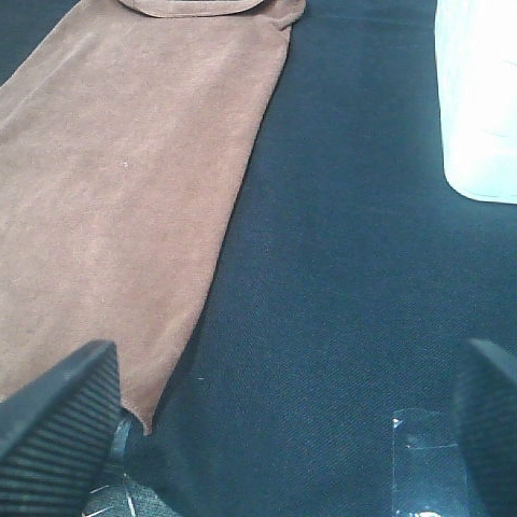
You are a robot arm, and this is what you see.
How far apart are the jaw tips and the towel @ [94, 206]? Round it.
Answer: Around 0.39 m to the towel @ [94, 206].
